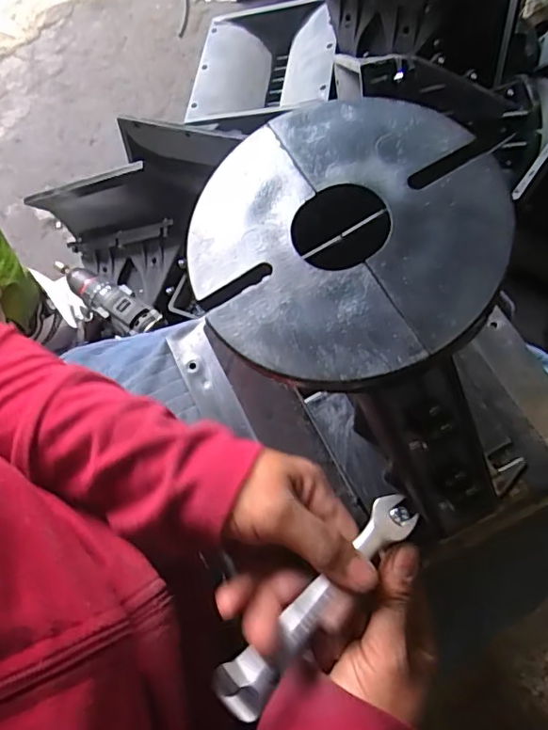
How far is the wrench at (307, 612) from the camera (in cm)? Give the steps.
Opposite edges: (401, 495), (225, 707)
Real size across the view ≈ 14.4 cm
Size in the image = √((401 - 225)² + (707 - 495)²) = 276 px
Focal length ≈ 550 px
Distance = focal length · real size / size in the image = 550 · 14.4 / 276 = 28.7 cm
